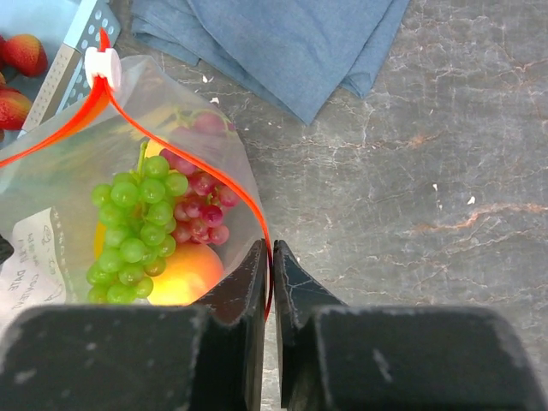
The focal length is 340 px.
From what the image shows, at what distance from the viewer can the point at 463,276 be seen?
15.35 inches

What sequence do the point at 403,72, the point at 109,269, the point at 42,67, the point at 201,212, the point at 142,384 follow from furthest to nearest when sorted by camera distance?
1. the point at 403,72
2. the point at 42,67
3. the point at 201,212
4. the point at 109,269
5. the point at 142,384

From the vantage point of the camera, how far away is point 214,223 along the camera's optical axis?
254 millimetres

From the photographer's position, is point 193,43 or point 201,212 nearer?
point 201,212

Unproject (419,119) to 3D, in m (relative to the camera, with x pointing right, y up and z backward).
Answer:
(0.166, 0.099, -0.378)

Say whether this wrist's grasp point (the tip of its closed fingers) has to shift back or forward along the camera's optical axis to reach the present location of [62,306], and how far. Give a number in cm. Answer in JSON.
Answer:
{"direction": "back", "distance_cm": 11.4}

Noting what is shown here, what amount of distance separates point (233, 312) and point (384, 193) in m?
0.335

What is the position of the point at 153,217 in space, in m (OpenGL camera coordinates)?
(-0.078, -0.007, -0.216)

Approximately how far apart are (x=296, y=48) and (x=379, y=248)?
0.776 feet

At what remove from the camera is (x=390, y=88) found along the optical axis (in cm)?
37.4

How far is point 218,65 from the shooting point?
1.148 ft

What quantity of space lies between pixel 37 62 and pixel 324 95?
28.6 cm

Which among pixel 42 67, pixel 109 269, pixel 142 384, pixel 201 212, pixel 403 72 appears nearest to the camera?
pixel 142 384

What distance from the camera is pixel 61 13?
34.6cm

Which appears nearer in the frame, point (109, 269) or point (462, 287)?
point (109, 269)

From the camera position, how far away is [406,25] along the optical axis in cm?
37.2

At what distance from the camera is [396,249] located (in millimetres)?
383

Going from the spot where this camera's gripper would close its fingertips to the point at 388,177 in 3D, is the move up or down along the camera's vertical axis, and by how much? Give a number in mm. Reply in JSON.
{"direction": "up", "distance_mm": 50}

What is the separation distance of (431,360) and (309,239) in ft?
1.136

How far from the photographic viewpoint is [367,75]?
0.355 metres

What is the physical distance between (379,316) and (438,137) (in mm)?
400

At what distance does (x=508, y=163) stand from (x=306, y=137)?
0.786ft

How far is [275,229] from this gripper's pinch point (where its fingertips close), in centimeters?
22.3

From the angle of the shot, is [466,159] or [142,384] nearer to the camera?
[142,384]

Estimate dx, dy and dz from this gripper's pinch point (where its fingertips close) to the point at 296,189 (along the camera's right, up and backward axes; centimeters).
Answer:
(2.7, 3.6, -22.3)

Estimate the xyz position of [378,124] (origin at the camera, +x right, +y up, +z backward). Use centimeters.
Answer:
(11.8, 9.2, -37.5)

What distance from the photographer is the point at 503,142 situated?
0.386 m
